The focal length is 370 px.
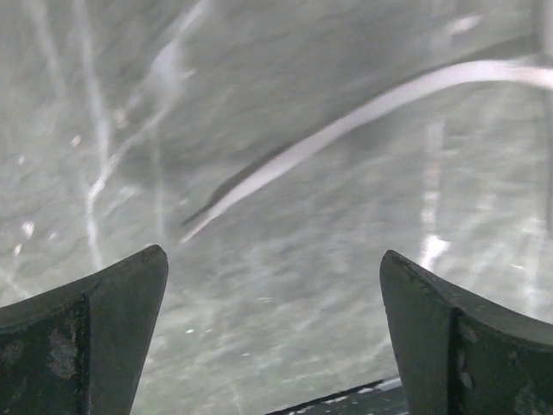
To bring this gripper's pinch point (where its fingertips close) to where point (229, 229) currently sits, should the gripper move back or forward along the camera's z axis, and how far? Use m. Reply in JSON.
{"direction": "forward", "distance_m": 0.037}

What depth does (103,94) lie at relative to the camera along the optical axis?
141 mm

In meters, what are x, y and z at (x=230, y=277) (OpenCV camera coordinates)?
(-0.025, 0.038, 0.203)

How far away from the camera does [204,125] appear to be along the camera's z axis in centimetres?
15.5

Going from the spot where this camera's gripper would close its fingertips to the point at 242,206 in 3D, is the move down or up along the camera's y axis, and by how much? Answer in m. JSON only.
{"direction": "up", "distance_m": 0.019}

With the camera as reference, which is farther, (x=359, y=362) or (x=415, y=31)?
(x=359, y=362)

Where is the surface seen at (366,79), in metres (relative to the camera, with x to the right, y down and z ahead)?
(0.038, -0.055, 0.157)

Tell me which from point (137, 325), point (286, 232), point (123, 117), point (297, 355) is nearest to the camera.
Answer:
point (137, 325)

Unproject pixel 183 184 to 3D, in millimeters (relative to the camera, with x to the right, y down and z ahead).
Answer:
(-41, -10, 168)

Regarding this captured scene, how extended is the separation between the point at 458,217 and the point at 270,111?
0.424 ft

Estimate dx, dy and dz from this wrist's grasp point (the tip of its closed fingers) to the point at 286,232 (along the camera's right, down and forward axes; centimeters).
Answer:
(0.7, -0.6, 4.4)

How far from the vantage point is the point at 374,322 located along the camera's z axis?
250 millimetres

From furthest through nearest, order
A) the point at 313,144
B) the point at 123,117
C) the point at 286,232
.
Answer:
the point at 286,232 > the point at 313,144 > the point at 123,117

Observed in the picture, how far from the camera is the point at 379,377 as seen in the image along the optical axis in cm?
29.1

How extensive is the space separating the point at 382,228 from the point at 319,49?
0.103m

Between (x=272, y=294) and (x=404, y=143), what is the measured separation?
110mm

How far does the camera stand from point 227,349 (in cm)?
23.6

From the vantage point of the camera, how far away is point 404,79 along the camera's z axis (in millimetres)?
161

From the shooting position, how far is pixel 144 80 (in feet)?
0.464

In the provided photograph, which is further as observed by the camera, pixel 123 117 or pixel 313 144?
pixel 313 144

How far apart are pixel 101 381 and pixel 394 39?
0.515 feet

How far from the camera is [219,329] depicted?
0.736ft

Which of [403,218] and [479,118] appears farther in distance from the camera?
[403,218]

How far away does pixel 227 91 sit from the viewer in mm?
149

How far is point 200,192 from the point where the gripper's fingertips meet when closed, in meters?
0.047

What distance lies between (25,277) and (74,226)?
0.128ft

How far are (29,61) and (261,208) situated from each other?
4.22 inches
